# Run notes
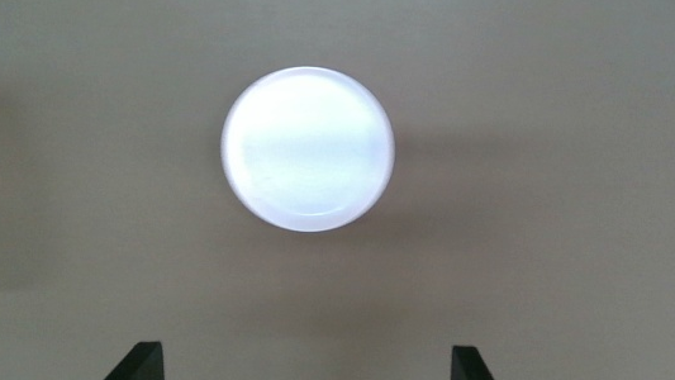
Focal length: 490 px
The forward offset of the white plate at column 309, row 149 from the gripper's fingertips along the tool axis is 40.0 centimeters.
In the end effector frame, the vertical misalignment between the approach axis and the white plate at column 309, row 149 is 4.8 centimeters up.
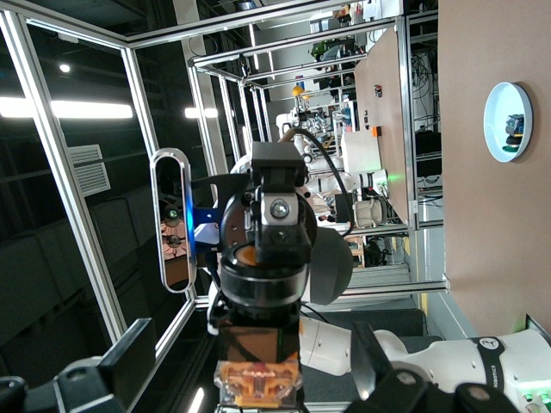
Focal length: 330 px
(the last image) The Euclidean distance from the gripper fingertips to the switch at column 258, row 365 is 3.1 centimeters.
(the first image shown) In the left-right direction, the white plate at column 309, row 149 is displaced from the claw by 2.4 centimeters left.
